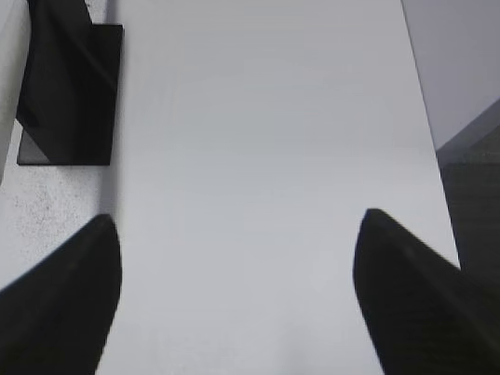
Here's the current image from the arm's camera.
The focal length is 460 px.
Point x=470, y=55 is 0.084m above the tabletop.
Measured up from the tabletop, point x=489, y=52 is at 0.105m.
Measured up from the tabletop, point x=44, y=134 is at 0.064m.
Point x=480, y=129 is 0.048m above the tabletop.
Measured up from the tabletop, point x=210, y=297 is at 0.000m.
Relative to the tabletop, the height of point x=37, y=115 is 0.093m.
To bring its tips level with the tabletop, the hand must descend 0.269m.
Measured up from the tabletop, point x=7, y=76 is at 0.146m.
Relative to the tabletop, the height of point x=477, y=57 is 0.091m.
